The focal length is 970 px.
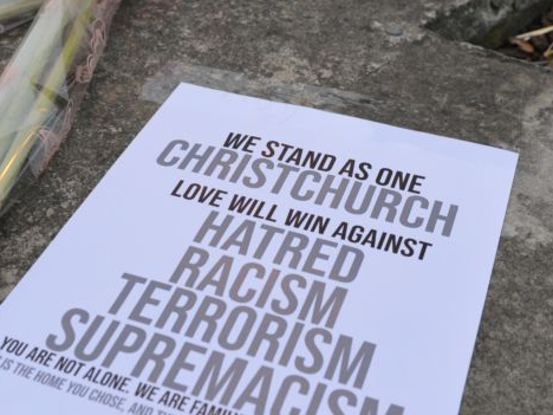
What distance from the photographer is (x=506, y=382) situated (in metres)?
0.97

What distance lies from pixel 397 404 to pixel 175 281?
0.26 m

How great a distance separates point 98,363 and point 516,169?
1.89 ft

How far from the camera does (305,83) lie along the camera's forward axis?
1.33 metres

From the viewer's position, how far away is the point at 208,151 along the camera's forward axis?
1196mm

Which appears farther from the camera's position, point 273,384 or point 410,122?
point 410,122

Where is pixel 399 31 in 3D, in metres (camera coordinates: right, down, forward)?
(0.18, -0.26, 1.44)

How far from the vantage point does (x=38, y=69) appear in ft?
4.00

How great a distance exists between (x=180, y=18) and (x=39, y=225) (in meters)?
0.48

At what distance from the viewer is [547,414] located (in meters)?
0.94

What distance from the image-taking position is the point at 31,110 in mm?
1180

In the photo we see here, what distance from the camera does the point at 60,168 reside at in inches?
46.4

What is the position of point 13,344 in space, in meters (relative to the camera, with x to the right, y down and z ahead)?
(-0.26, 0.13, 0.96)

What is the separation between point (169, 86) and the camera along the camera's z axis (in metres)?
1.31

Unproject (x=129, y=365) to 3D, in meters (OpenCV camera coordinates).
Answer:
(-0.14, 0.15, 0.95)

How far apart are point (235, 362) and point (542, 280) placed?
1.17 feet

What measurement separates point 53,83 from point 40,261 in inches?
10.9

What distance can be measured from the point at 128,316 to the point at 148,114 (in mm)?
361

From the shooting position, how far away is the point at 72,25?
1.30 metres
